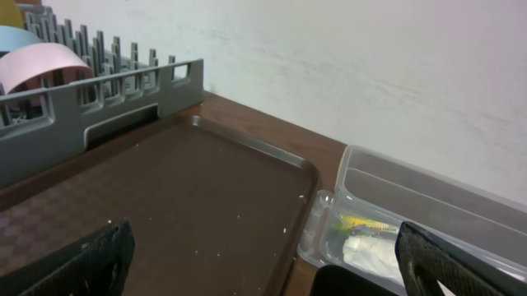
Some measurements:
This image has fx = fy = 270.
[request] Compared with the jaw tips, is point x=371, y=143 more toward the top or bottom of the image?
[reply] Point x=371, y=143 is nearer the top of the image than the jaw tips.
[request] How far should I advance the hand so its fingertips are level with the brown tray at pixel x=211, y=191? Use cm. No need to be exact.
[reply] 23 centimeters or so.
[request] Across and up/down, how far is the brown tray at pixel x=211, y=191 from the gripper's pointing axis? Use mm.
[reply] You'd move 70 millimeters left and 137 millimeters down.
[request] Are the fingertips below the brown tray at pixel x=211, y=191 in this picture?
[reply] Yes.
